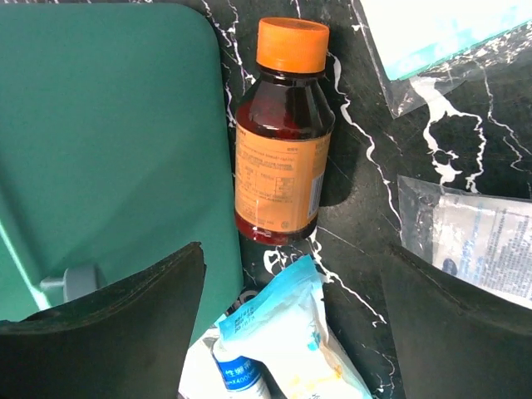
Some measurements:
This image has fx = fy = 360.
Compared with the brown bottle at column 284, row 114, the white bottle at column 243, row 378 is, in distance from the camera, farther.
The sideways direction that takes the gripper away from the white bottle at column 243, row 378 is right.
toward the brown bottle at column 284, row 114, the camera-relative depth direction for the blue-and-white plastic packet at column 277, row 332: closer
